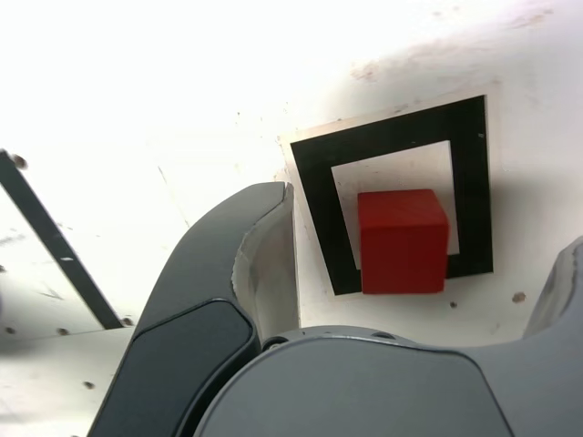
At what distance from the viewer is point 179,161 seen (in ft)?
0.670

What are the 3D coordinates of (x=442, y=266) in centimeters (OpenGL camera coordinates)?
(7.4, -2.3, -17.1)

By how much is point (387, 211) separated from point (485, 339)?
5.30 inches

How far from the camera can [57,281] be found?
263 mm

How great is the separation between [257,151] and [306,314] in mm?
120

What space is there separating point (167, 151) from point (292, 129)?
0.241 feet

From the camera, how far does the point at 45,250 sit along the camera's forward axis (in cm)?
25.0

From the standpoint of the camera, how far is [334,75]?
6.77 inches

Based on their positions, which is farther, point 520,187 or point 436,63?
point 520,187

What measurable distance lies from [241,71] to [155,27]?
0.152ft

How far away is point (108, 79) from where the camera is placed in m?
0.187

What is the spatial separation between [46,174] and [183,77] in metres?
0.113

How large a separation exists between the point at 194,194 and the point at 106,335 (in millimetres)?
160

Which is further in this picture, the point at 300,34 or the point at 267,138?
the point at 267,138

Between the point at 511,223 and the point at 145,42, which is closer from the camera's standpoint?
the point at 145,42

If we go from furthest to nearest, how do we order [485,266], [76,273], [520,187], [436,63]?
[76,273]
[485,266]
[520,187]
[436,63]

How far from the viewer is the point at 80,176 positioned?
0.217 metres

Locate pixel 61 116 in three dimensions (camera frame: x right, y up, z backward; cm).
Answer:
(-12.9, 5.8, -20.0)

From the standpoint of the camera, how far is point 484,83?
6.51 inches

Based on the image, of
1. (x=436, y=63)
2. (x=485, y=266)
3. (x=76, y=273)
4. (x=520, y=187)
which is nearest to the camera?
(x=436, y=63)

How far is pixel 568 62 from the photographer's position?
15.7 cm

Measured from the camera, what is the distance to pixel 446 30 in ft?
0.516

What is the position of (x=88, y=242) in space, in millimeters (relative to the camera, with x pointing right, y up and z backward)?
(-137, -16, -242)
